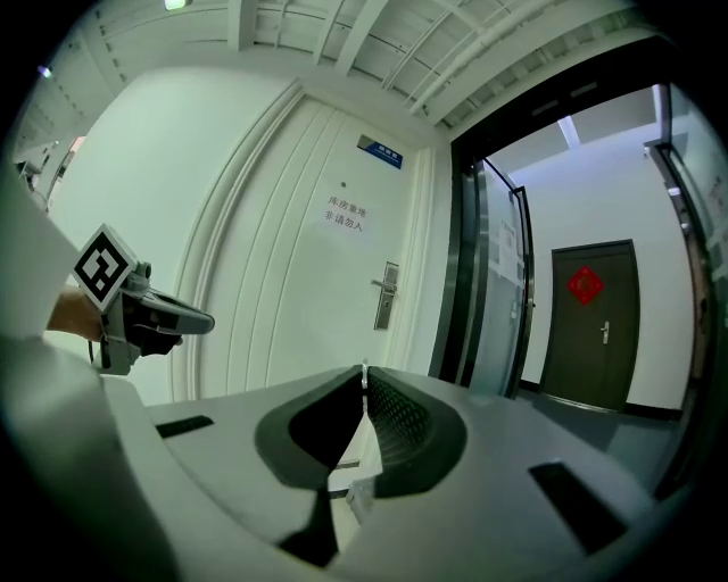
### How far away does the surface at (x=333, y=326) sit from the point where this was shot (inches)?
28.1 inches

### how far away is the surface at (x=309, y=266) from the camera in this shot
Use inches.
26.8 inches

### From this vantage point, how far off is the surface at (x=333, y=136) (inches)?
28.7 inches

